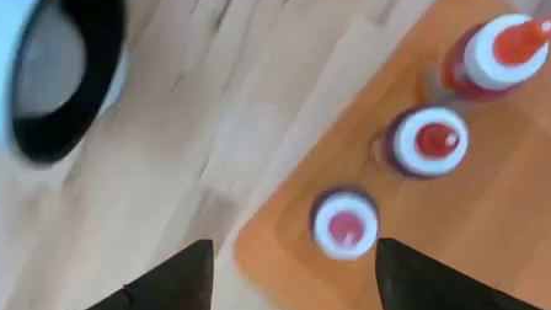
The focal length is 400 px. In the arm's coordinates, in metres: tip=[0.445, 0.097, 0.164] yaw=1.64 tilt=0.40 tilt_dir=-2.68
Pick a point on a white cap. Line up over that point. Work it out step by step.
White cap: pixel (347, 217)
Going straight down, the gripper lands at: (309, 236)
Error right in the picture ≈ 0.017 m
Error up in the picture ≈ 0.008 m
Picture right, in the arm's axes = (cos(yaw), sin(yaw)) = (cos(1.64), sin(1.64)) = (-0.069, 0.998)
Picture up, in the arm's axes = (-sin(yaw), cos(yaw)) = (-0.998, -0.069)
Move = error right × picture right + error up × picture up = 0.017 × (-0.069, 0.998) + 0.008 × (-0.998, -0.069) = (-0.009, 0.016) m
Goal = tip + move = (0.445, 0.097) + (-0.009, 0.016) = (0.436, 0.113) m
Distance to move = √((-0.009)² + 0.016²) = 0.018 m
Lined up already (within 0.02 m)? 0.018 < 0.02, so yes
